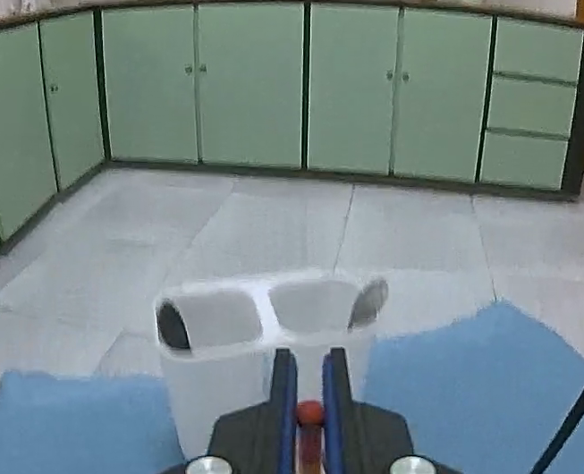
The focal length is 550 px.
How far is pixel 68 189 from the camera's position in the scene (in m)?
2.275

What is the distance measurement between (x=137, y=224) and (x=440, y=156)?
124.0cm

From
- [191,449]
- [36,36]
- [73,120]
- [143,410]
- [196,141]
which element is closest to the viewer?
[191,449]

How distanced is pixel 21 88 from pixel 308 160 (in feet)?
3.986

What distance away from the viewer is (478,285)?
1.604 meters

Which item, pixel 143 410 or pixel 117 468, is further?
pixel 143 410

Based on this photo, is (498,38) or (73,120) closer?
(498,38)

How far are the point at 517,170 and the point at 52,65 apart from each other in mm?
1941

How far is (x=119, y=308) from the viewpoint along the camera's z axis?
148.1 centimetres

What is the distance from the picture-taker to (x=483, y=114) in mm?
2087

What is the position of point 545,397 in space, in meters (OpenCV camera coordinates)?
(0.232, 0.148, 0.452)

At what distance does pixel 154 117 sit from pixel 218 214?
0.659 m

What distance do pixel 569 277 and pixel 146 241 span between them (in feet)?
4.672

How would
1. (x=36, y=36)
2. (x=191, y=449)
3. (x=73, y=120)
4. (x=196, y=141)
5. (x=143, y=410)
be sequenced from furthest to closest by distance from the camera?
1. (x=196, y=141)
2. (x=73, y=120)
3. (x=36, y=36)
4. (x=143, y=410)
5. (x=191, y=449)

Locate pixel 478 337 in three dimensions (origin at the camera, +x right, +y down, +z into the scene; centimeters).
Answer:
(19.3, 10.5, 54.2)

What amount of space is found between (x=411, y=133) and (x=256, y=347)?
1.979 m

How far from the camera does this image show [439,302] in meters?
1.516

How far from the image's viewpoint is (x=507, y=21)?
189.6cm

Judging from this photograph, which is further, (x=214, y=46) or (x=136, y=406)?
(x=214, y=46)

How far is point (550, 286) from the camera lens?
158.3cm

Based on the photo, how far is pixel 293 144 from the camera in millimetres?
2320

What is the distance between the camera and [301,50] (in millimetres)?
2127

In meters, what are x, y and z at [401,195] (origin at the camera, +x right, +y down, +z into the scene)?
(0.448, -0.171, 2.230)
